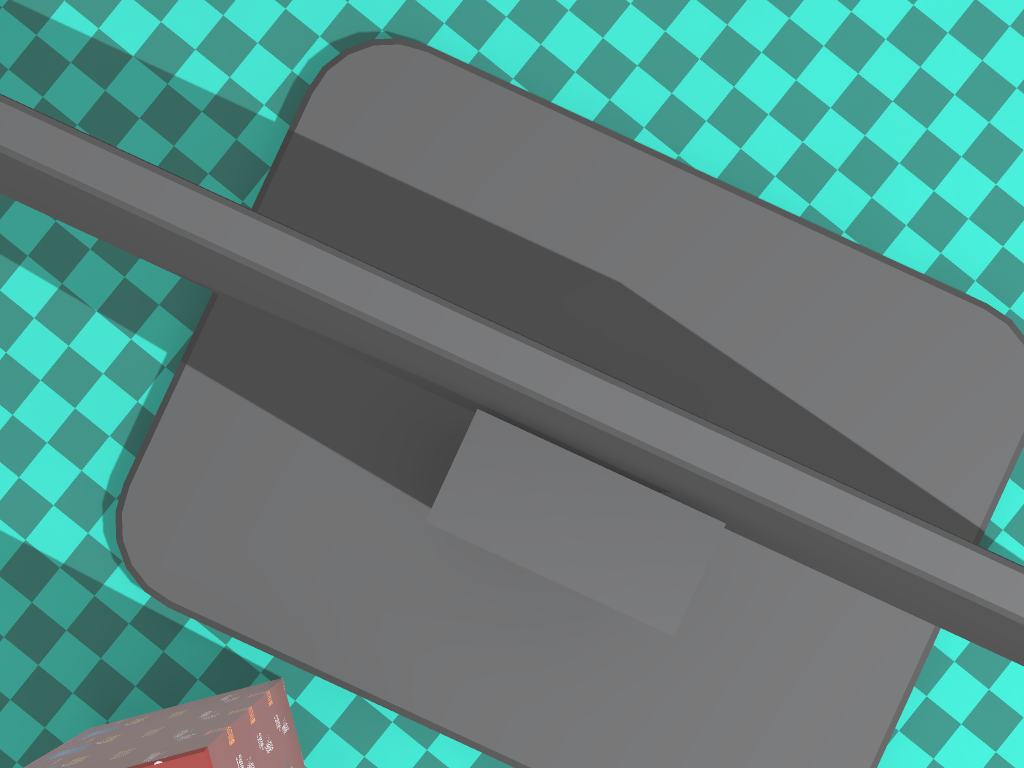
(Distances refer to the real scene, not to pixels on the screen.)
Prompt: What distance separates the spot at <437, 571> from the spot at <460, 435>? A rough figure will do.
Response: ~0.04 metres

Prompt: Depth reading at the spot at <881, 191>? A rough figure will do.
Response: ~1.03 metres

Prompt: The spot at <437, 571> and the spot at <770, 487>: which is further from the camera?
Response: the spot at <437, 571>

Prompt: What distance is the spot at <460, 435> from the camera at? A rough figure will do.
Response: ~1.02 metres

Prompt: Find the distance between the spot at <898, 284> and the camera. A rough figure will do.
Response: ~1.02 metres

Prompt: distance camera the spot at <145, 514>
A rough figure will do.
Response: ~1.01 metres

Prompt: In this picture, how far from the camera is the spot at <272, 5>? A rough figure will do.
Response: ~1.03 metres

